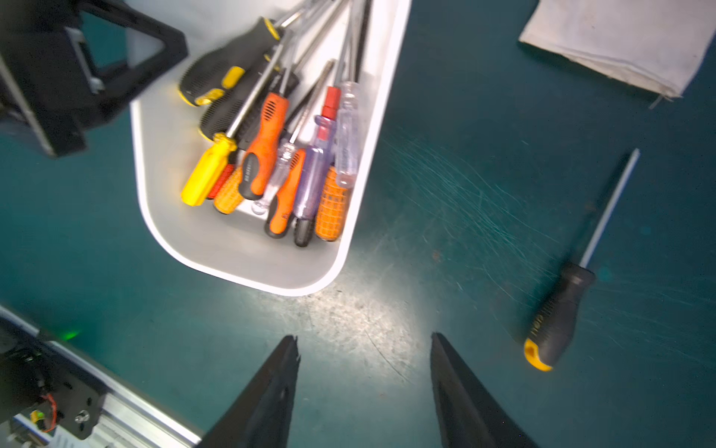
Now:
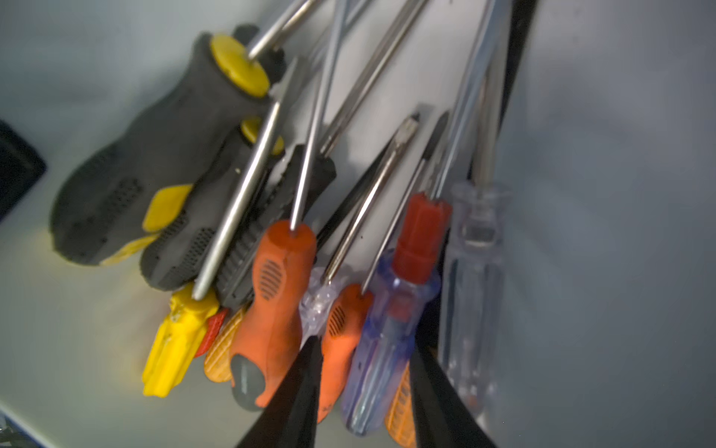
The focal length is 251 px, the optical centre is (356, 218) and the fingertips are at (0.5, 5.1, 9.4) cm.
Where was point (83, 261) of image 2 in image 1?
[189, 97]
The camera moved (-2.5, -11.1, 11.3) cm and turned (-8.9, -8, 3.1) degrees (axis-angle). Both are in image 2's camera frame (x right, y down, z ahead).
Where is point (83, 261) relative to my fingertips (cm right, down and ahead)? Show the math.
Same point in image 1: (189, 97)
Lens distortion: small, but non-square pixels can throw off triangulation
Depth by eye ≈ 7.7 cm
Right of the camera = (x − centre x) × depth / focal length = (83 − 356) × 7.7 / 251 = -8.4 cm
Down from the camera = (y − centre y) × depth / focal length = (261 − 218) × 7.7 / 251 = 1.3 cm
Offset = (right, down, depth) − fingertips = (-8.4, 1.3, 7.7) − (0.5, 5.1, 9.4) = (-8.9, -3.8, -1.7) cm
Between the fingers? no
